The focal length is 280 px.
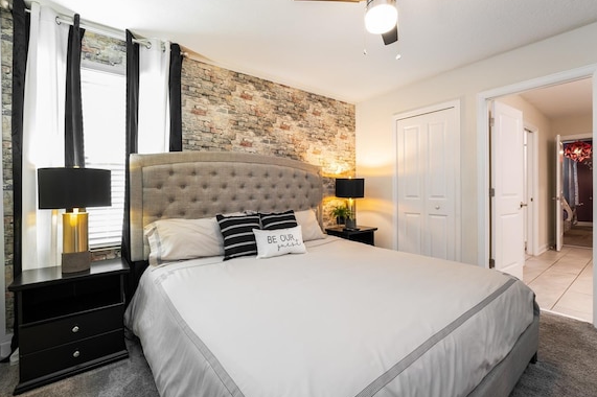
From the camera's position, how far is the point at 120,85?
259 centimetres

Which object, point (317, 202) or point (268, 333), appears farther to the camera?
point (317, 202)

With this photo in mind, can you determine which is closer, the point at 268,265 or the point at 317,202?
the point at 268,265

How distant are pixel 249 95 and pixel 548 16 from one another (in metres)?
2.89

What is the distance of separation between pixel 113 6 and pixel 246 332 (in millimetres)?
2555

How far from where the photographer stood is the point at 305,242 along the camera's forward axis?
2.99 meters

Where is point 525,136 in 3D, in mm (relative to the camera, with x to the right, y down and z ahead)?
(4035, -1108, 4812)

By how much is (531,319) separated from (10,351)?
3.67m

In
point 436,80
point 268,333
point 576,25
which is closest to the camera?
point 268,333

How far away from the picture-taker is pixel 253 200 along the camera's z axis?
3074 mm

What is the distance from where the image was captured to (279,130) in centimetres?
360

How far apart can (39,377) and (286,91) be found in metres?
3.51

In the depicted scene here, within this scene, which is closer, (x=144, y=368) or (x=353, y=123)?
(x=144, y=368)

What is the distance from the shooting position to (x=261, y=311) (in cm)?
136

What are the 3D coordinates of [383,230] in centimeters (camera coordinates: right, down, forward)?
(128, 48, 417)

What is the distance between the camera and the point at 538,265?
14.2 ft

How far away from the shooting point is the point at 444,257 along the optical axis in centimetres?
346

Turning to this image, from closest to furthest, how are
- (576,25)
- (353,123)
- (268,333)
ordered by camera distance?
(268,333) → (576,25) → (353,123)

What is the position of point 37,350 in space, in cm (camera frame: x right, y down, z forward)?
(-167, 97, 183)

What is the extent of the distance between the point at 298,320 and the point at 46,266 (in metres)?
2.14

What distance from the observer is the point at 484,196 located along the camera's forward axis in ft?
10.1

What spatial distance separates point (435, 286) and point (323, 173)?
2.66 meters

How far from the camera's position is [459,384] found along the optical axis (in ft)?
3.70
